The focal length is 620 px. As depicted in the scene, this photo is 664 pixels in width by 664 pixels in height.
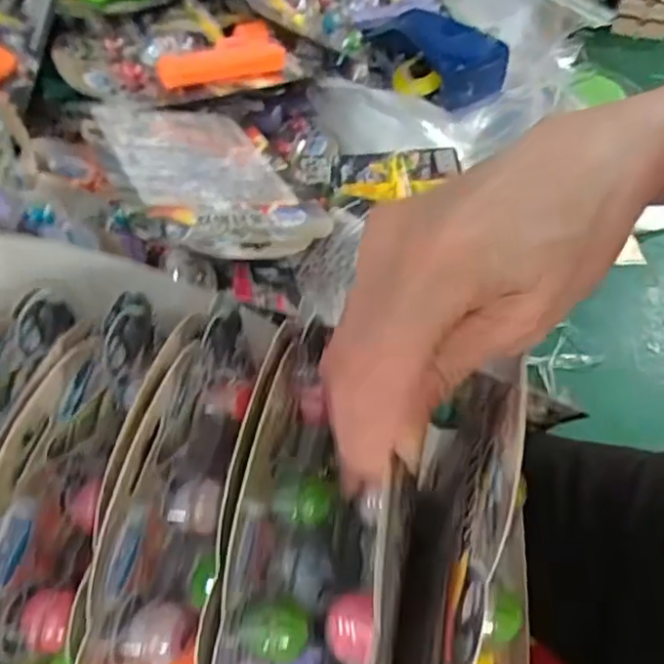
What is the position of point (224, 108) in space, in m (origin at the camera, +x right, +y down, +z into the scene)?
(-0.092, -0.191, 0.532)

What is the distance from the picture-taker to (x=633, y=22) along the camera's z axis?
203.2 centimetres

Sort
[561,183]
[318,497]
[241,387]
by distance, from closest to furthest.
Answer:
[561,183], [318,497], [241,387]

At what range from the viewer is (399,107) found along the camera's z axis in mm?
574

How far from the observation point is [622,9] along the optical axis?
77.40 inches

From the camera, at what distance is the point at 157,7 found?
566mm

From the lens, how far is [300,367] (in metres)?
0.232

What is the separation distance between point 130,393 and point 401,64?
1.857 feet

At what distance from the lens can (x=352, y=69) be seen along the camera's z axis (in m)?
0.659

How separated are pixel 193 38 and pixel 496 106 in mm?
322

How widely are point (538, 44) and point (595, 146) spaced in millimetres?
595

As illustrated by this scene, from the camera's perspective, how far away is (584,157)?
0.187 metres

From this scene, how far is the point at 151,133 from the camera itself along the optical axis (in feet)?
1.510

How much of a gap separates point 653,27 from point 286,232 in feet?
7.295

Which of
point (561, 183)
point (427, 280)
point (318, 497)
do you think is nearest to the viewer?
point (427, 280)

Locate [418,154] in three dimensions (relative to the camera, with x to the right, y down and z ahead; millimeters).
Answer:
(76, -156, 550)

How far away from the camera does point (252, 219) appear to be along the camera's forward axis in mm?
412

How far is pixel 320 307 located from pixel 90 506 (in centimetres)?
26.0

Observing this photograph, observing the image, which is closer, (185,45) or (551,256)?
(551,256)

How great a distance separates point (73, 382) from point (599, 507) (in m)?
0.418

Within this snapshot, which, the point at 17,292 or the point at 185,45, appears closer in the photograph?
the point at 17,292

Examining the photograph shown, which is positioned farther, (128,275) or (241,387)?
(128,275)

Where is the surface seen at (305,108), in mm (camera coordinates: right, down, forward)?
(-26, -214, 597)
